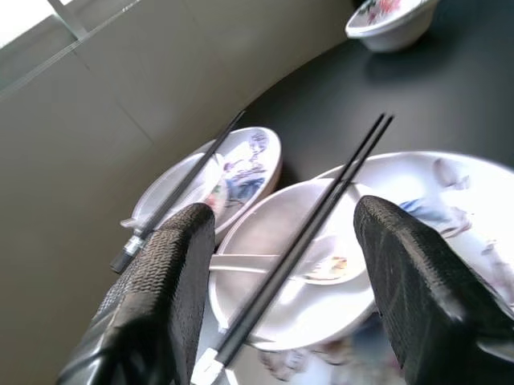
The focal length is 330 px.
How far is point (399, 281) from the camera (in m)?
0.073
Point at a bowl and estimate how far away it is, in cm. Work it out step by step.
Pixel: (388, 26)
Edge pixels: (346, 26), (429, 26)
Size in the image = 429 - 346 = 83 px
Physical size ≈ 11.5 cm
Depth = focal length · physical size / size in the image = 330 · 11.5 / 83 = 45.7 cm
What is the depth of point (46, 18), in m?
0.519
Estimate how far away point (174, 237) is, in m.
0.073
